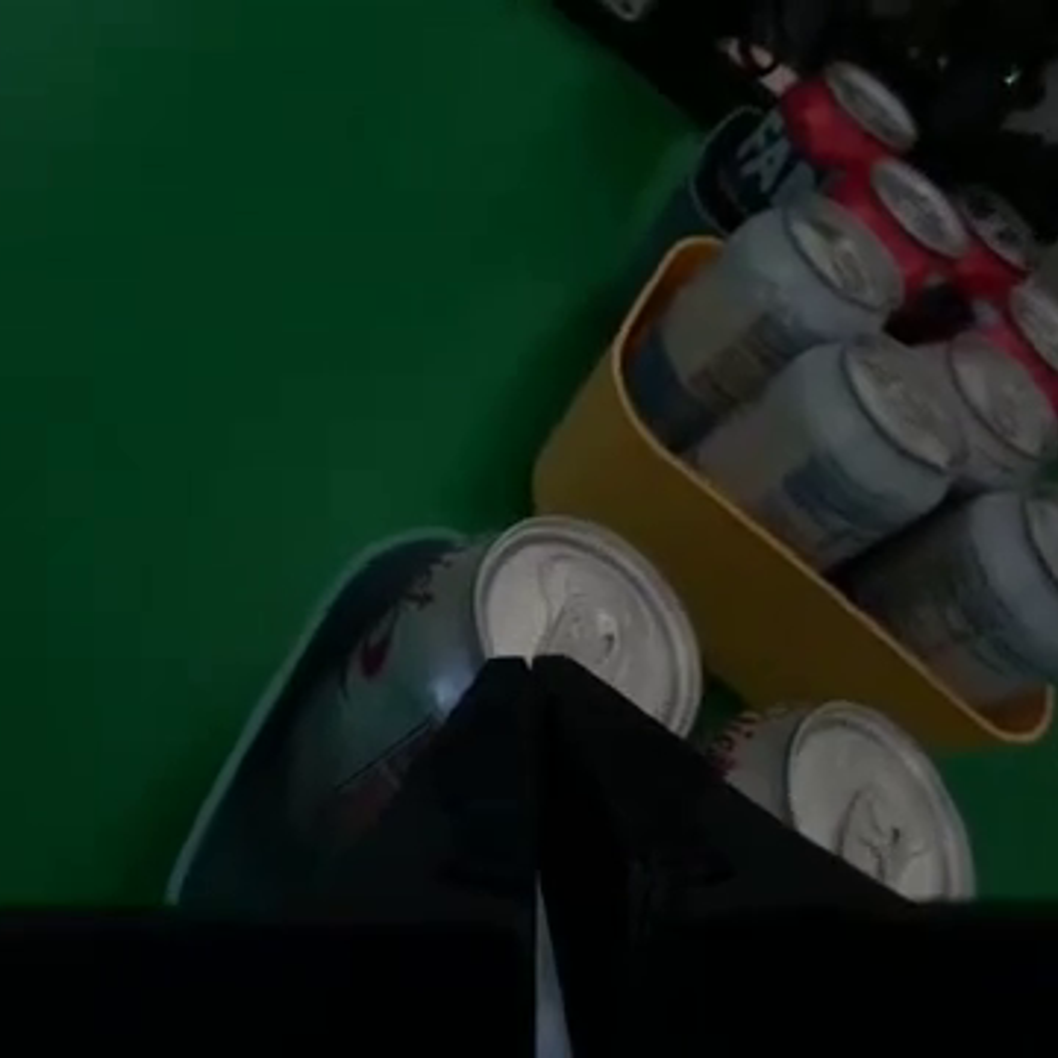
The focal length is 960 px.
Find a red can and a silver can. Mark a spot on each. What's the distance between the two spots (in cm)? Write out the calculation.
Red can: at (883, 192), depth ≈ 36.5 cm
Silver can: at (551, 589), depth ≈ 20.7 cm
Difference across the image ≈ 20.8 cm
Depth difference = 36.5 - 20.7 = 15.8 cm
Total distance = √(difference across the image² + depth difference²) = √(20.8² + 15.8²) = 26.1 cm
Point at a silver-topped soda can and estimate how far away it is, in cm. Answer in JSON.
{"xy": [797, 289], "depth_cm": 31.8}
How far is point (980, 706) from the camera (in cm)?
32.2
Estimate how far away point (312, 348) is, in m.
0.37
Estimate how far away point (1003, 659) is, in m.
0.31
